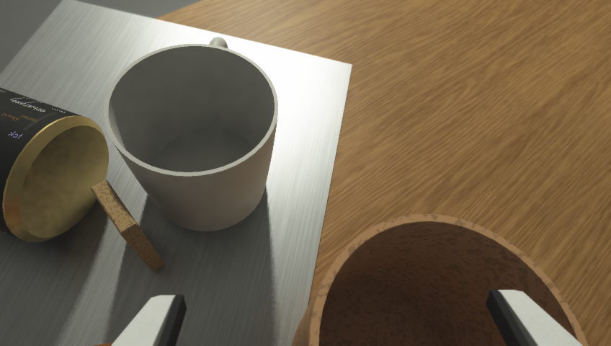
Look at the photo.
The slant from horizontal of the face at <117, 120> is 88°.
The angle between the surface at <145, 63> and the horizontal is 88°.
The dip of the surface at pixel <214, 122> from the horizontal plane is 85°.
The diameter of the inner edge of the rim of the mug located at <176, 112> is 8.2 cm.
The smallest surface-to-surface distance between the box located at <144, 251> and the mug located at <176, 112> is 1.2 cm.
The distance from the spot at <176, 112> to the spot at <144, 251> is 9.6 cm.
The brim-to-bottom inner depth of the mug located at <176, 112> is 7.3 cm.
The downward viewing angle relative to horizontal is 60°.
